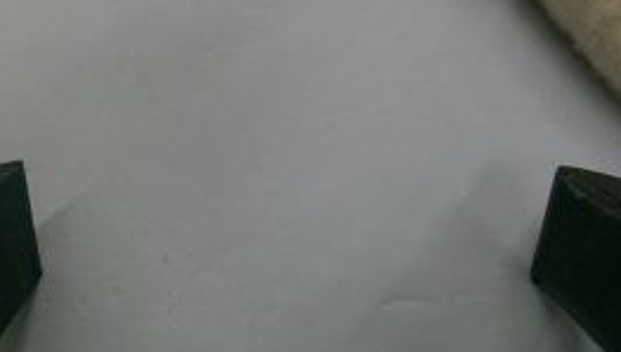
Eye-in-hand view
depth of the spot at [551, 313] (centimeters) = 9.9
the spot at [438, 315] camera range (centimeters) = 9.5
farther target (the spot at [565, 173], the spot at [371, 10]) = spot at [371, 10]
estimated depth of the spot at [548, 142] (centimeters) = 11.7
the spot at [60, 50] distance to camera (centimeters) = 11.1
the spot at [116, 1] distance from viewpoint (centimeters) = 11.9
